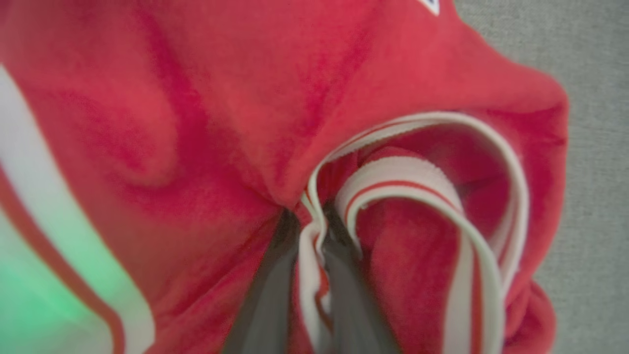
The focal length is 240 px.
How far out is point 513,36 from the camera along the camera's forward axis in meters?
0.086

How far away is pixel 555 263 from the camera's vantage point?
10.0cm

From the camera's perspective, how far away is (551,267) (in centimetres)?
10.0

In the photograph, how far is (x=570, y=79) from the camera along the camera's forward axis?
0.298 feet

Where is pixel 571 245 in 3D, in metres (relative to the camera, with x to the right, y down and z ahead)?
(0.113, 0.025, 0.101)

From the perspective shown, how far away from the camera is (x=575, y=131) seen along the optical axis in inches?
3.69

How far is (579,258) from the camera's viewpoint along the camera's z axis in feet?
0.336

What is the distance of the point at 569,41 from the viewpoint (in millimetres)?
89

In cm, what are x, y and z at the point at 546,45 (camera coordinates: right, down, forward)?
(9.0, -5.5, 8.8)

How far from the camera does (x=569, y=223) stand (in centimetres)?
9.9

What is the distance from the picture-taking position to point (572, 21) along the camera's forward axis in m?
0.089
